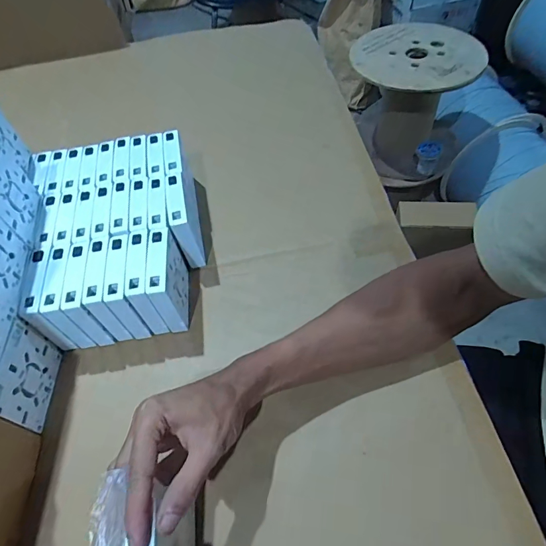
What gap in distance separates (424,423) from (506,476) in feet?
0.252

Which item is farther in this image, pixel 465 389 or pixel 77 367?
pixel 77 367

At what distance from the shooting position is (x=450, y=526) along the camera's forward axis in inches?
12.95

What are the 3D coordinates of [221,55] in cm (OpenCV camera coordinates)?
(-11.3, -47.9, 87.2)

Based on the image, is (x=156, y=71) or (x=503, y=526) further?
(x=156, y=71)

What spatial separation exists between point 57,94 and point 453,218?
1018 millimetres

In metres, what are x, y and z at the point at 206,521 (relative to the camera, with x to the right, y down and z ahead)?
(-0.058, 0.217, 0.344)

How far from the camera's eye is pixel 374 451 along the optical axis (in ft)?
1.192

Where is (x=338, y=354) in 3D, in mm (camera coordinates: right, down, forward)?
(60, 75, 365)

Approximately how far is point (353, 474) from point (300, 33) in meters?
0.841

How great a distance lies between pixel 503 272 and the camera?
1.082ft

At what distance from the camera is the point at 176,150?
0.510 metres

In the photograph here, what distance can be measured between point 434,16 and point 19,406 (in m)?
1.908

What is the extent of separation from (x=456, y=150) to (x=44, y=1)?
3.682 ft

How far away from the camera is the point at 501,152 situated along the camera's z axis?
115.9 cm

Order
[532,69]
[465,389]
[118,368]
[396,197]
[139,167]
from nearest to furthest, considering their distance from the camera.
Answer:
[465,389] → [118,368] → [139,167] → [396,197] → [532,69]

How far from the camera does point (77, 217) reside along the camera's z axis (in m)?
0.457

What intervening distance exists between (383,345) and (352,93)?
66.69 inches

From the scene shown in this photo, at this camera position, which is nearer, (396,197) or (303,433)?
(303,433)

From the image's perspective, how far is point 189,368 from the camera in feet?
1.409

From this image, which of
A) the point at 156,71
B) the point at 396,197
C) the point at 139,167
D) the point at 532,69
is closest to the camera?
the point at 139,167

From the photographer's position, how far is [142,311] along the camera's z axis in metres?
0.412

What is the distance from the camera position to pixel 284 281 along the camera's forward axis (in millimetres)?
485
